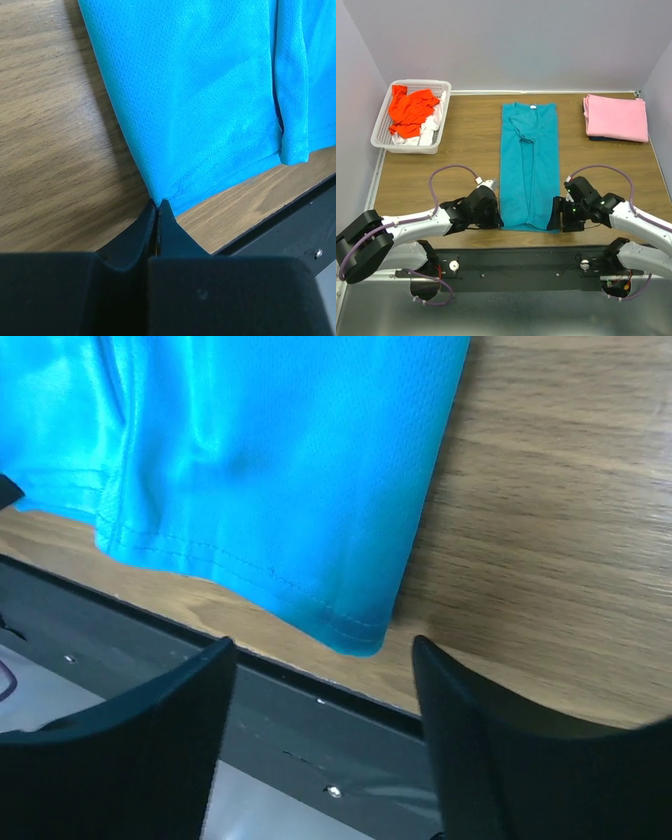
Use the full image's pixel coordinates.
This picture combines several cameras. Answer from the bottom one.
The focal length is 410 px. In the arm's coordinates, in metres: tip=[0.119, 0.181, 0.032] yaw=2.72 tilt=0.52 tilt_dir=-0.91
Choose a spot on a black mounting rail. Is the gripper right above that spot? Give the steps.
Black mounting rail: at (315, 746)
Going straight down, the gripper lands at: (327, 638)
Gap right in the picture ≈ -0.022 m
Gap up in the picture ≈ -0.108 m
Picture right, in the arm's axes = (cos(yaw), sin(yaw)) = (cos(2.72), sin(2.72)) = (-0.912, 0.409)
Picture up, in the arm's axes = (-sin(yaw), cos(yaw)) = (-0.409, -0.912)
Move = gap right × picture right + gap up × picture up = -0.022 × (-0.912, 0.409) + (-0.108) × (-0.409, -0.912) = (0.064, 0.089) m
Target = tip + move = (0.119, 0.181) + (0.064, 0.089) = (0.183, 0.270) m
Distance to move = √(0.064² + 0.089²) = 0.110 m
Lined up (within 0.02 m)? 0.110 ≥ 0.02, so no
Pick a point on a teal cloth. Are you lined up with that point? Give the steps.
Teal cloth: at (262, 462)
Going straight down, the gripper lands at: (327, 638)
Gap right in the picture ≈ -0.026 m
Gap up in the picture ≈ 0.058 m
Picture right, in the arm's axes = (cos(yaw), sin(yaw)) = (cos(2.72), sin(2.72)) = (-0.912, 0.409)
Picture up, in the arm's axes = (-sin(yaw), cos(yaw)) = (-0.409, -0.912)
Move = gap right × picture right + gap up × picture up = -0.026 × (-0.912, 0.409) + 0.058 × (-0.409, -0.912) = (0.000, -0.064) m
Target = tip + move = (0.119, 0.181) + (0.000, -0.064) = (0.119, 0.117) m
Distance to move = √(0.000² + (-0.064)²) = 0.064 m
Lined up (within 0.02 m)? 0.064 ≥ 0.02, so no
